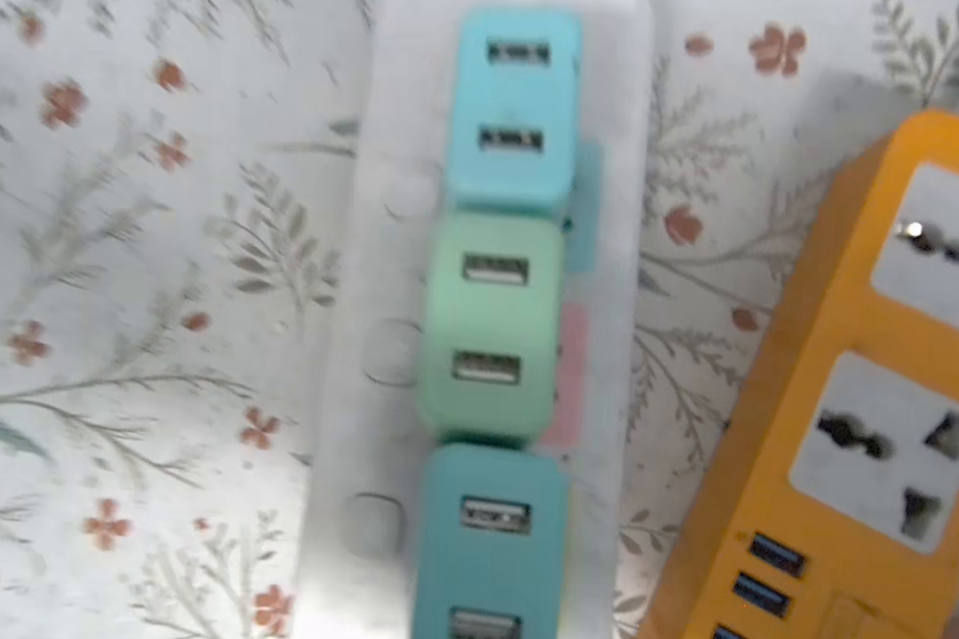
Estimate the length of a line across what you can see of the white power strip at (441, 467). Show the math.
Real size ≈ 7.6 cm
Edges: (314, 456), (618, 483)
Apparent size = √((618 − 314)² + (483 − 456)²) = 305 px
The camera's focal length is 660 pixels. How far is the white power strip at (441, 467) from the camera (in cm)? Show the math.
Distance from the camera = focal length × real size / apparent size = 660 × 7.6 / 305 = 16.4 cm
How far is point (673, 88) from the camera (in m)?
0.207
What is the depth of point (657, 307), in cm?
19.7
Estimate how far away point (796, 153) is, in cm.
19.9
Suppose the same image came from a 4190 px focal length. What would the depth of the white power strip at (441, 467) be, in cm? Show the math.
Distance from the camera = focal length × real size / apparent size = 4190 × 7.6 / 305 = 104.4 cm
